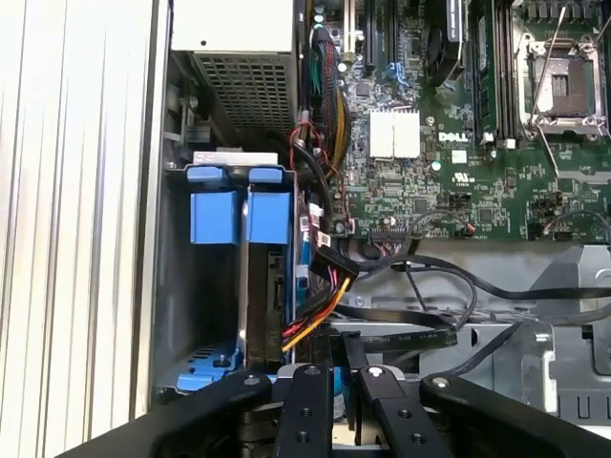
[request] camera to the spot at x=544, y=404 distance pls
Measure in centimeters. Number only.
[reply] 18.3
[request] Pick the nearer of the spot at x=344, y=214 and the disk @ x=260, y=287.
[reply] disk @ x=260, y=287
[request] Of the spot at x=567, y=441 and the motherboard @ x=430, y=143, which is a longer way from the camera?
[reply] motherboard @ x=430, y=143
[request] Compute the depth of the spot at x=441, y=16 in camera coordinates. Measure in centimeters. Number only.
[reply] 29.1
